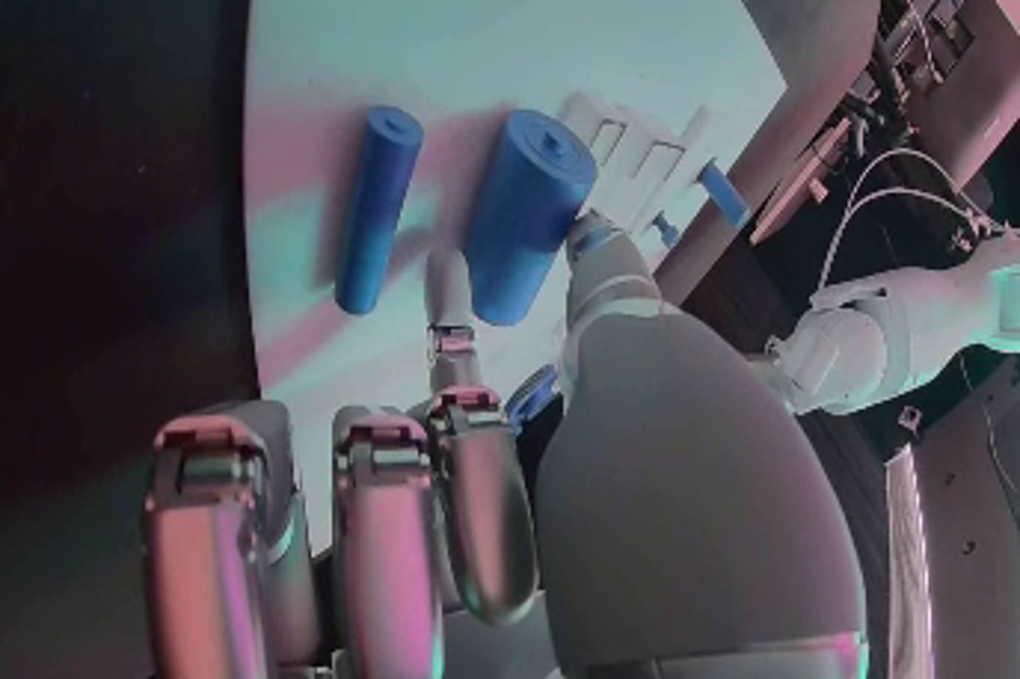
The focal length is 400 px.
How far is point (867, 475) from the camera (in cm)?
212.5
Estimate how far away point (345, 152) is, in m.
0.09
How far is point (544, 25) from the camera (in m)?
0.10
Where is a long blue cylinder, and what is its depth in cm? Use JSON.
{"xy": [389, 137], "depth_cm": 8.2}
